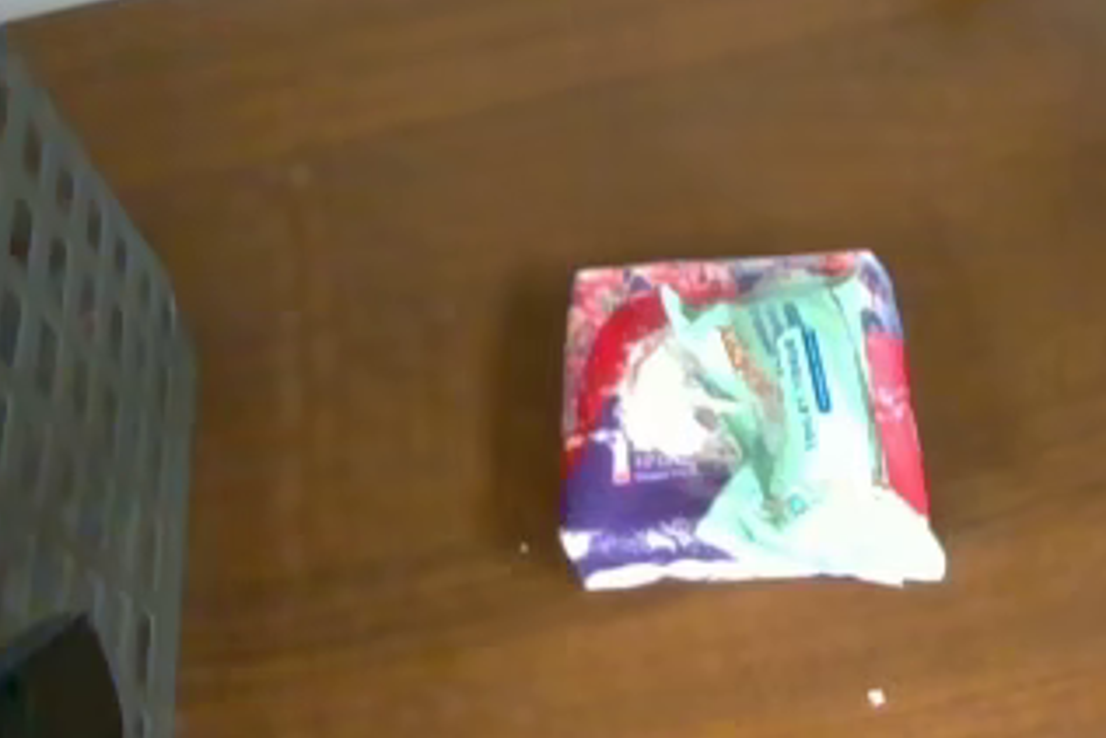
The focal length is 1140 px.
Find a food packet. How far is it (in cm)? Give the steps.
Location: (743, 477)
Opposite edges: (567, 421), (910, 417)
Apparent size = √((910 - 567)² + (421 - 417)²) = 343 px
Physical size ≈ 12.9 cm
Distance from the camera = focal length · physical size / apparent size = 1140 · 12.9 / 343 = 42.9 cm
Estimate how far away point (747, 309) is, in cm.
41.2
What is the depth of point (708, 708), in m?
0.426
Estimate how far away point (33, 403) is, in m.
0.357
